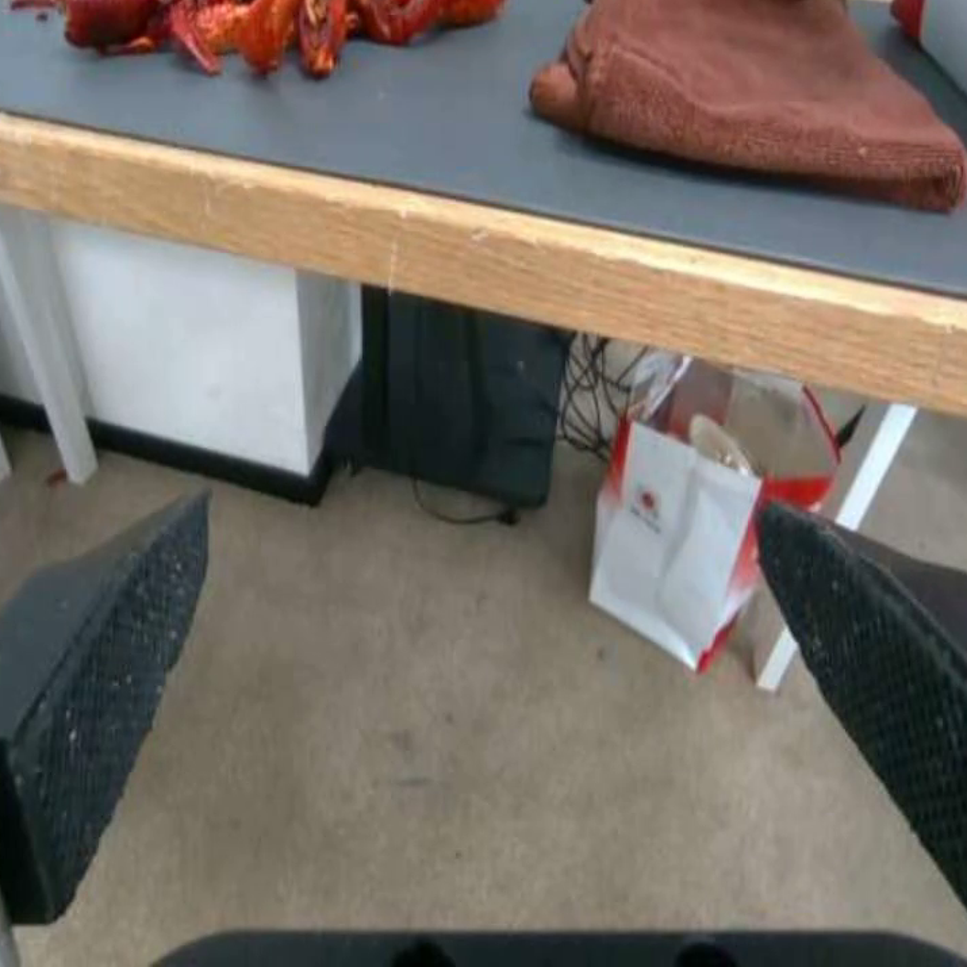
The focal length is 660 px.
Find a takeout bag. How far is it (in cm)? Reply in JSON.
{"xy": [714, 482], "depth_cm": 89.0}
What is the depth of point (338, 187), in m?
0.214
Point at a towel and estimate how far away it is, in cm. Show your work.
Position in the image: (763, 83)
Opposite edges: (570, 35), (933, 112)
Apparent size = sqrt((933 - 570)^2 + (112 - 35)^2) = 371 px
Actual size ≈ 13.9 cm
Distance = focal length * actual size / apparent size = 660 * 13.9 / 371 = 24.7 cm
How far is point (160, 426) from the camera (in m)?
1.220
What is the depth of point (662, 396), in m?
1.029
